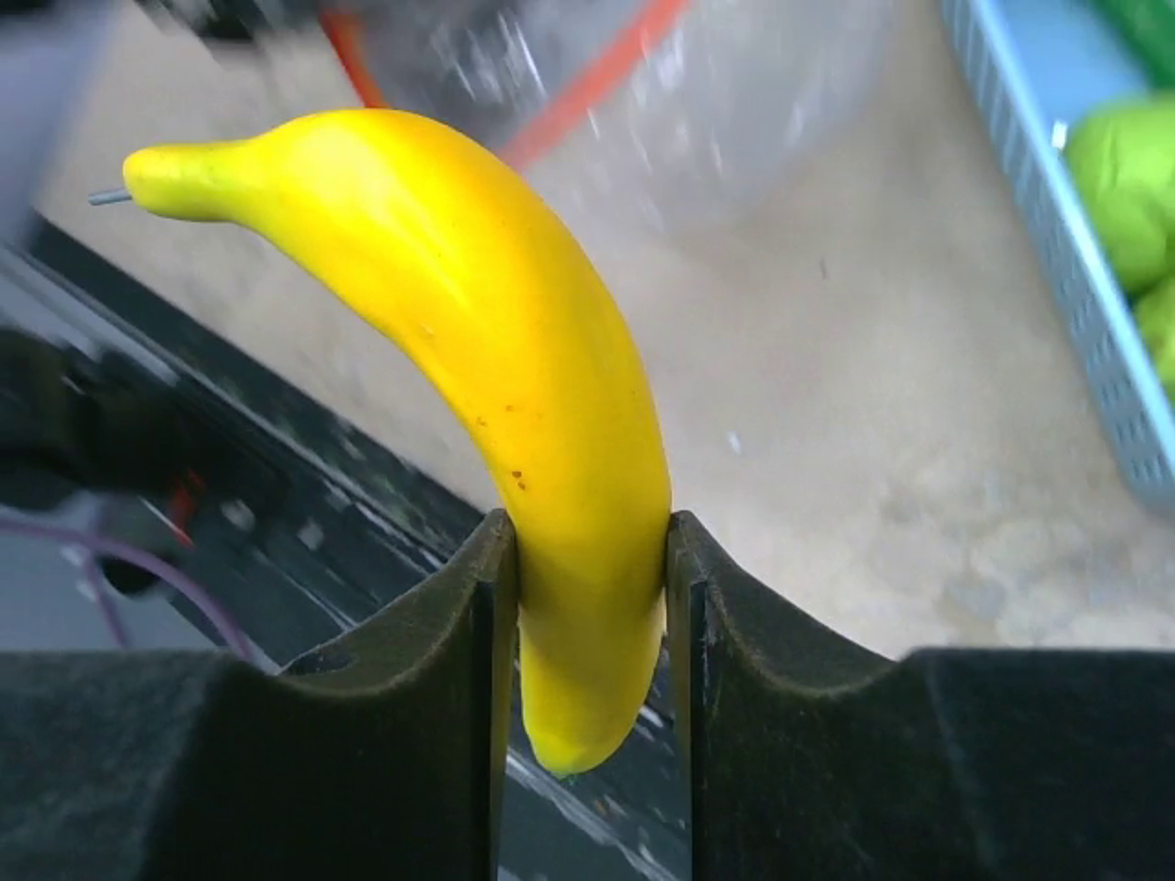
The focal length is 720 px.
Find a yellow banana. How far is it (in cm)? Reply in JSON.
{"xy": [386, 202], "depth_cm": 10.6}
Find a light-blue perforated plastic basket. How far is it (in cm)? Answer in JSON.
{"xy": [1041, 63], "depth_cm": 30.5}
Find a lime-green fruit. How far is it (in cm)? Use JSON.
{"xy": [1120, 155], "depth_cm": 24.2}
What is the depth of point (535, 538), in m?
0.129
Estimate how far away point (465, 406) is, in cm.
11.7
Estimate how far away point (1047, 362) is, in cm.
29.7
